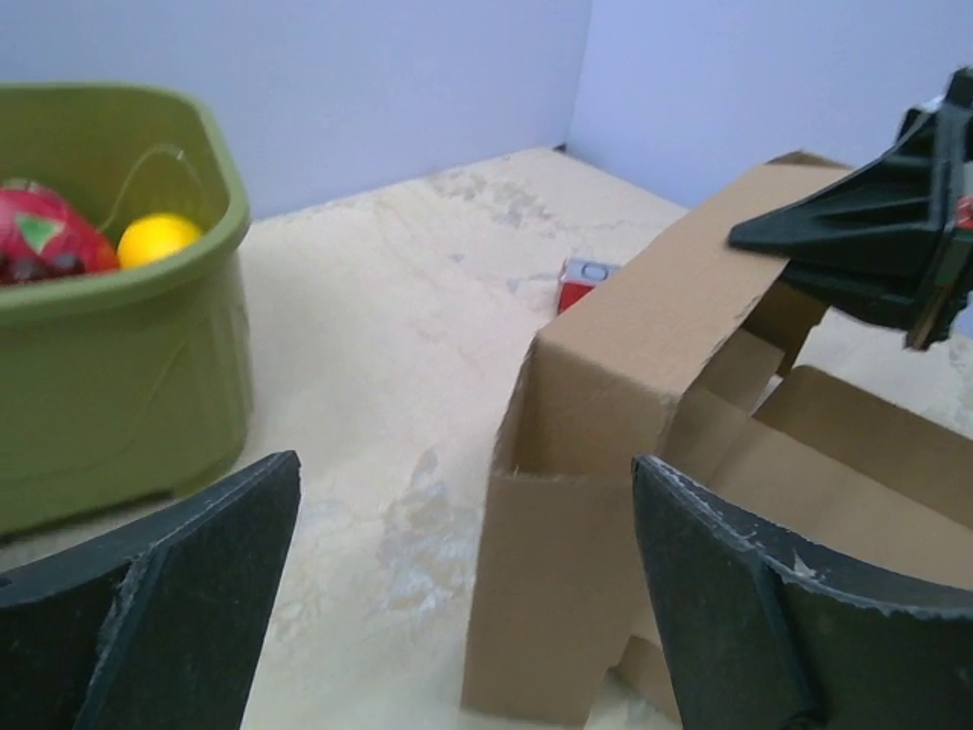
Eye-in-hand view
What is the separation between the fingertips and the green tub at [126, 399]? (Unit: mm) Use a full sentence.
Right now, the green tub is 216 millimeters from the gripper tips.
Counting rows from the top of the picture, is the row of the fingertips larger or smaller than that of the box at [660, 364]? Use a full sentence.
The row number is larger for the fingertips.
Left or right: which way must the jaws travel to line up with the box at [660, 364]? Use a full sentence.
To grasp the box at [660, 364], the jaws have to slide right.
